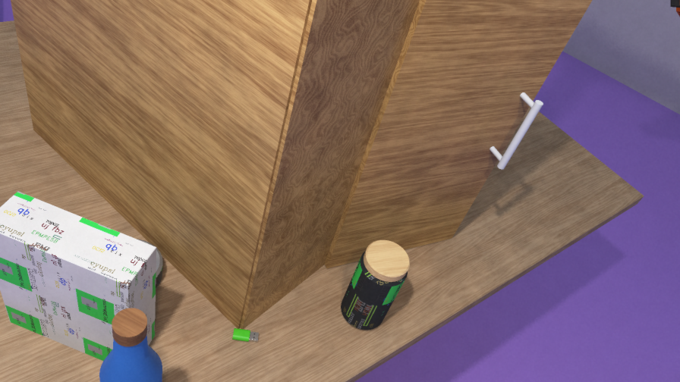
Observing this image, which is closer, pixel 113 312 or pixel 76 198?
pixel 113 312

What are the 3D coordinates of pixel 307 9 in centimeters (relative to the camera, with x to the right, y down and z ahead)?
(-2.6, -14.5, 45.4)

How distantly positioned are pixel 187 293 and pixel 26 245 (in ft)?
0.860

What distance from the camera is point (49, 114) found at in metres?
0.883

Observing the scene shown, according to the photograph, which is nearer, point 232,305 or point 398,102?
point 398,102

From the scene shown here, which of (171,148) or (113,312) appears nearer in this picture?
(113,312)

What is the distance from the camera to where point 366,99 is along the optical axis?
25.19 inches

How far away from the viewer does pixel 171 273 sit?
828 mm

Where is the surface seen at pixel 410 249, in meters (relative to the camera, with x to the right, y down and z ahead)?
(0.121, 0.100, 0.973)

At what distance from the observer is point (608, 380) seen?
1.714 m

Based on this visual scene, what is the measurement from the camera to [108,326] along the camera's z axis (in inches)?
25.64

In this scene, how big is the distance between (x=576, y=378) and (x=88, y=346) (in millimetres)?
1460

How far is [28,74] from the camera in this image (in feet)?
2.850

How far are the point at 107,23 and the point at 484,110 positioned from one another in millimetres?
483

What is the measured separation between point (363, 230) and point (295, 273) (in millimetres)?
122

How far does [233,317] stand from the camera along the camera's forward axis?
0.785m

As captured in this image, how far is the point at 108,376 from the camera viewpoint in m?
0.550
